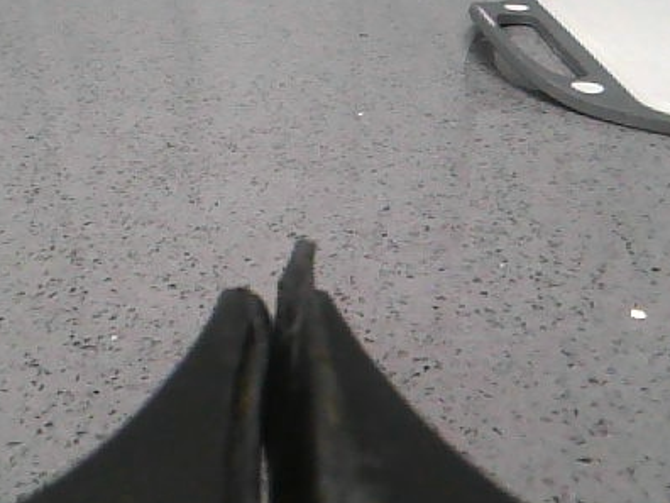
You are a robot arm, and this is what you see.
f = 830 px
[INFO] camera-to-spot at (x=285, y=349) distance: 114 mm
[INFO] viewer distance to the spot at (x=596, y=124): 391 mm
[INFO] real distance the spot at (x=596, y=124) to the spot at (x=285, y=349): 314 mm
[INFO] nearer of the spot at (x=501, y=131) and the spot at (x=535, y=307): the spot at (x=535, y=307)
[INFO] camera-nearest of the spot at (x=90, y=110) and the spot at (x=655, y=292): the spot at (x=655, y=292)
[INFO] measured depth of the spot at (x=665, y=5): 540 mm
[INFO] range the spot at (x=501, y=131) to the spot at (x=665, y=5): 232 mm
